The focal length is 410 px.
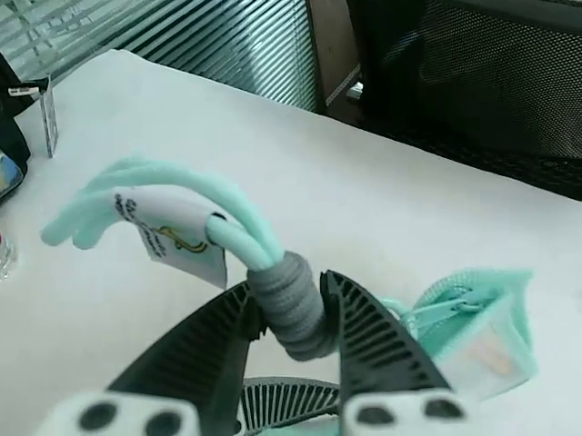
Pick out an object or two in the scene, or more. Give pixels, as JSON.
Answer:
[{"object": "flat white tag", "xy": [177, 238]}, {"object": "mint cord strap", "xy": [156, 173]}, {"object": "matching zip", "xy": [446, 304]}, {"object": "grey ribbed collar", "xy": [286, 304]}]

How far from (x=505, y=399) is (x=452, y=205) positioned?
0.681ft

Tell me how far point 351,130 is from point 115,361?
38.8cm

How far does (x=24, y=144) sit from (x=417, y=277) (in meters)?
0.509

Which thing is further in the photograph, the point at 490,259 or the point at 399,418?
the point at 490,259

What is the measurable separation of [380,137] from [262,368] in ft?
1.076

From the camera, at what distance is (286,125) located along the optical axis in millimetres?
565

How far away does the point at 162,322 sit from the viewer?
1.319 feet

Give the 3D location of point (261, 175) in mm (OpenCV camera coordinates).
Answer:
(-51, -53, 513)

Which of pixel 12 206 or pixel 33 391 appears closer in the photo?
pixel 33 391

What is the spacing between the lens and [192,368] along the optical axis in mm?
91

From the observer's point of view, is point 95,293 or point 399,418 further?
point 95,293

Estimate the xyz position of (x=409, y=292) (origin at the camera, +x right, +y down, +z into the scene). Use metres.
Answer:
(0.108, 0.075, 0.411)

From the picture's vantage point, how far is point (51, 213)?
0.492 meters

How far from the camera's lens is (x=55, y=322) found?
40.6 cm

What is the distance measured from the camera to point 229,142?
1.815ft

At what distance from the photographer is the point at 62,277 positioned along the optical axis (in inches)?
17.22

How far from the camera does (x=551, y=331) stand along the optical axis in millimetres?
382
